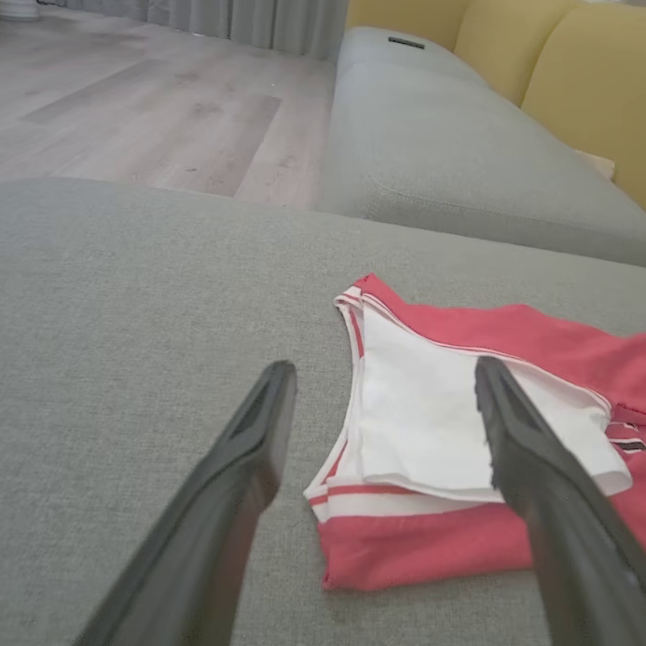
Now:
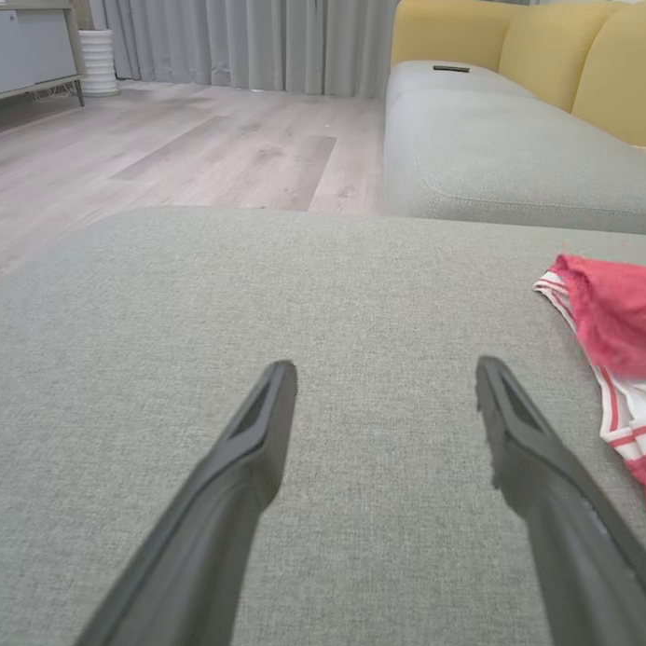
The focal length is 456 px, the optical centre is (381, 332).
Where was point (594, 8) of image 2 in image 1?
[553, 1]
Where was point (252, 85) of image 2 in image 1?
[193, 28]
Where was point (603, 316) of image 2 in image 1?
moved
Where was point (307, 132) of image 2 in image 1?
[250, 89]
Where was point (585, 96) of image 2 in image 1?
[536, 92]
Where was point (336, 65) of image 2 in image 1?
[288, 19]
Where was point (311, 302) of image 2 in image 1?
[220, 327]
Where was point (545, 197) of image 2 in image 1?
[488, 201]
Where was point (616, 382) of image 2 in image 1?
hidden
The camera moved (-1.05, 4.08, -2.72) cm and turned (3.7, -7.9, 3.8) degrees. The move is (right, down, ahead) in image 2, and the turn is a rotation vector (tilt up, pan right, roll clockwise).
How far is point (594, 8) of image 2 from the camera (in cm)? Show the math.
Match in image 1: (553, 1)
Lens distortion: too large to triangulate
Estimated depth ≈ 153.7 cm
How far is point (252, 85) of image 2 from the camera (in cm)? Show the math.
Match in image 1: (193, 28)
Lens distortion: too large to triangulate
Estimated depth ≈ 351.5 cm
